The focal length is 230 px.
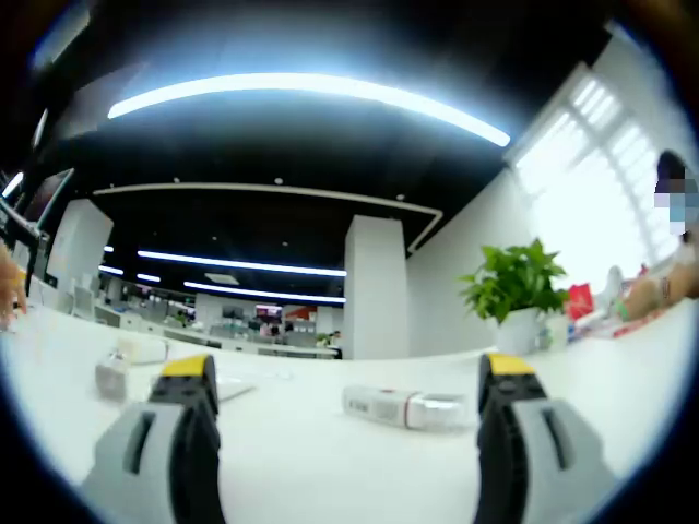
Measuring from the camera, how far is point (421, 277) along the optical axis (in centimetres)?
345.9

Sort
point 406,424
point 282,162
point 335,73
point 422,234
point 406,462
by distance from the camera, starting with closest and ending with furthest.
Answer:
1. point 406,462
2. point 406,424
3. point 335,73
4. point 282,162
5. point 422,234

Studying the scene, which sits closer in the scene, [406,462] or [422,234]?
[406,462]

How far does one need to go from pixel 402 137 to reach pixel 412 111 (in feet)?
0.981

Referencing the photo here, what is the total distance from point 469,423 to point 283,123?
2349 millimetres

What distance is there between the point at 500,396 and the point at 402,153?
7.960ft

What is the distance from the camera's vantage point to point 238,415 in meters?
0.196

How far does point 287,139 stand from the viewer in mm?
1978

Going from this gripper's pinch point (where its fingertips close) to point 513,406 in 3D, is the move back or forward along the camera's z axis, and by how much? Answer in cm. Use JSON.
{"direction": "back", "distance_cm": 7.2}

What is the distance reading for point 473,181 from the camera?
2331 mm

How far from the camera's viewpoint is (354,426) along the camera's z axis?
200mm

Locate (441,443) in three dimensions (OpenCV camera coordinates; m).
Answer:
(0.078, 0.151, 0.143)

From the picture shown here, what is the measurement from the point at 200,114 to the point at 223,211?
158.3 centimetres

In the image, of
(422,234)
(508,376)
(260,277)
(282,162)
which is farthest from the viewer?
(260,277)

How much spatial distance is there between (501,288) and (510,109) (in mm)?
2120

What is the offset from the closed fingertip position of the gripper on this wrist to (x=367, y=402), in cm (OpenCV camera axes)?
(0.6, 8.5, 8.2)

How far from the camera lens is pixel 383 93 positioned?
1.474 m

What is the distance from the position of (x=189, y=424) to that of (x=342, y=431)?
0.176 metres

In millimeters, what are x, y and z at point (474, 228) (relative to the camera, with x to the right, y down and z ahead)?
(1497, -460, 2483)

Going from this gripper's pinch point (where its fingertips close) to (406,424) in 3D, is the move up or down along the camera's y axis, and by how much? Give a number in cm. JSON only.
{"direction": "down", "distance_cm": 9.3}

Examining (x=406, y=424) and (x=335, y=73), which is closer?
(x=406, y=424)

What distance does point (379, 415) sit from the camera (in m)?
0.200

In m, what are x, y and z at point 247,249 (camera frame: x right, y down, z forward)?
(-1.823, -0.308, 3.811)

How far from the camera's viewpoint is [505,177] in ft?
6.636

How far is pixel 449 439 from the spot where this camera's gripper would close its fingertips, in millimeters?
125

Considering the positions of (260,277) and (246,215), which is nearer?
(246,215)

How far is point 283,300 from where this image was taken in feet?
16.160
